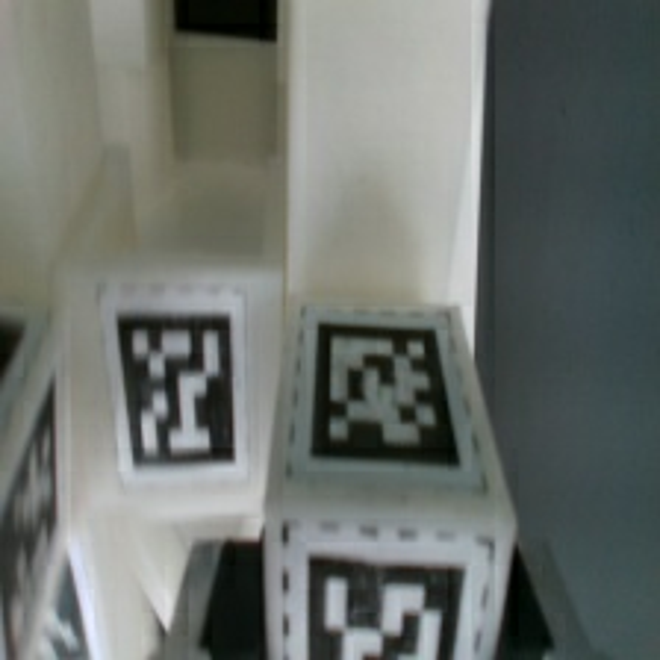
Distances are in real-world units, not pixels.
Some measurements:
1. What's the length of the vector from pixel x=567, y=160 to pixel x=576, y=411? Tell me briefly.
The distance is about 0.078 meters.
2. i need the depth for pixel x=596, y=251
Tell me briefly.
0.216 meters or so.
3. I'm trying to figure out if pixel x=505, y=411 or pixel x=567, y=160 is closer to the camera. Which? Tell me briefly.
Pixel x=567, y=160 is nearer the lens.
